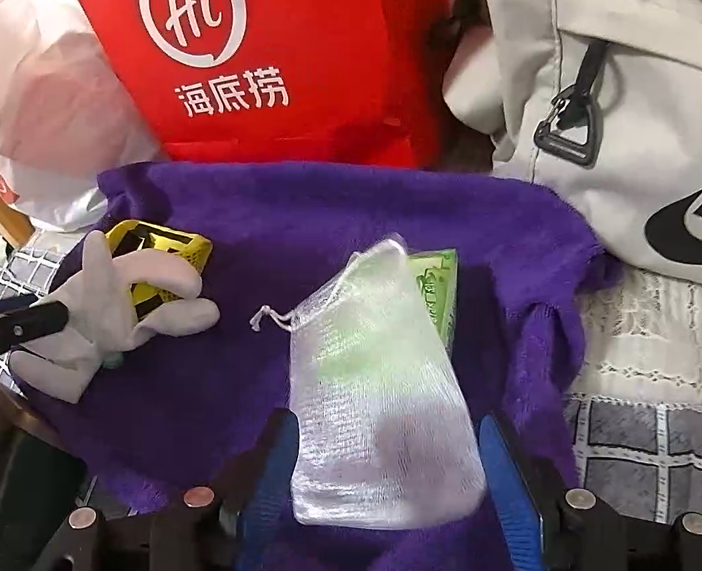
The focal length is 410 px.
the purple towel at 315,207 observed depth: 25.8 cm
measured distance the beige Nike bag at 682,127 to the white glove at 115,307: 30.4 cm
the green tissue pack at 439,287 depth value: 18.1 cm
